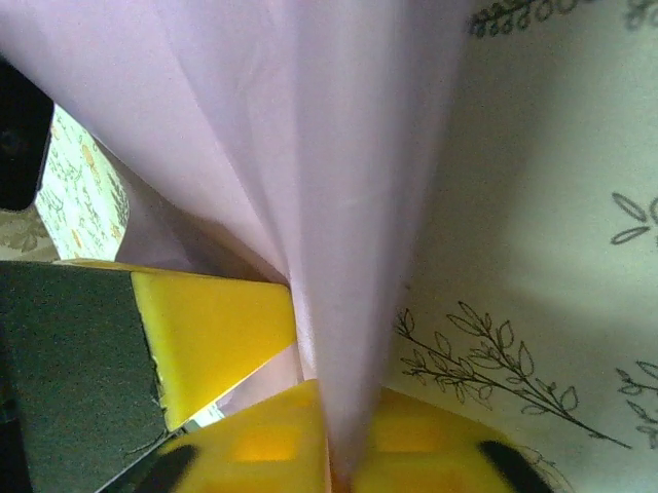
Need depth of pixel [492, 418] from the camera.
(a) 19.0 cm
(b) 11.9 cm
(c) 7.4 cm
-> (c) 7.4 cm
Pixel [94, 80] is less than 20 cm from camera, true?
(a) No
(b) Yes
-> (b) Yes
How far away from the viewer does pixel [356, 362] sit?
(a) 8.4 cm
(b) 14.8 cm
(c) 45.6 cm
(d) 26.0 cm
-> (a) 8.4 cm
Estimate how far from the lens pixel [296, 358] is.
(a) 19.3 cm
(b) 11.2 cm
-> (b) 11.2 cm
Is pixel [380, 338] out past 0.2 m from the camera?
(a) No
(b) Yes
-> (a) No
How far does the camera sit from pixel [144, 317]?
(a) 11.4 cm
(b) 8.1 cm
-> (b) 8.1 cm
